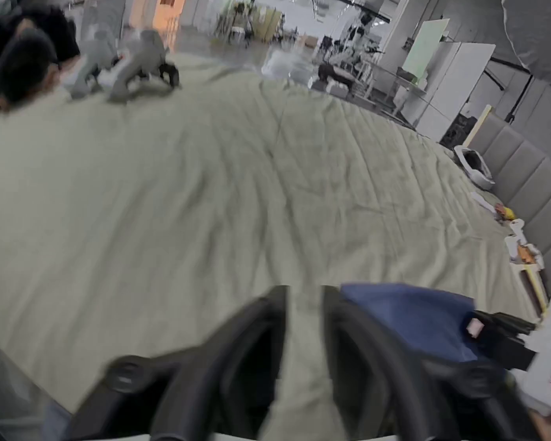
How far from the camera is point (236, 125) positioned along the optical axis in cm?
42.7

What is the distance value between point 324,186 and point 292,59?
216.96 inches

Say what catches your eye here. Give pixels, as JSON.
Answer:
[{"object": "shirt", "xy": [405, 319]}, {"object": "person", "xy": [23, 60]}]

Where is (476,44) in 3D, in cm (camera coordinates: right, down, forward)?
(256.3, -224.8, 140.8)

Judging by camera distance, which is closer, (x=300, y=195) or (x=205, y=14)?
(x=300, y=195)

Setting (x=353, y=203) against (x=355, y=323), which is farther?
(x=353, y=203)

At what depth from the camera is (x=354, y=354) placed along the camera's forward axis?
7.0cm

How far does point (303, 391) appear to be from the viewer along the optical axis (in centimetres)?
15.9

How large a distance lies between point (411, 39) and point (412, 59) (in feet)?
5.426

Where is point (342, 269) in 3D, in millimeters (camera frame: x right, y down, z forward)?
(80, 61, 261)

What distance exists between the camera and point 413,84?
2711 millimetres

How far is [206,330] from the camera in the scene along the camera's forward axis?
17.6 cm

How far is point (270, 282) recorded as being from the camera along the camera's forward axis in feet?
0.740

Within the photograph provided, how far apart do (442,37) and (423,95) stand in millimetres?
1326

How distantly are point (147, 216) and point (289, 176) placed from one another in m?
0.220

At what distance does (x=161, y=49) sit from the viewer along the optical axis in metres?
0.408

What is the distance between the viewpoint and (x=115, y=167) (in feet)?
0.862

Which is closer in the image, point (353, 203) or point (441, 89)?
point (353, 203)
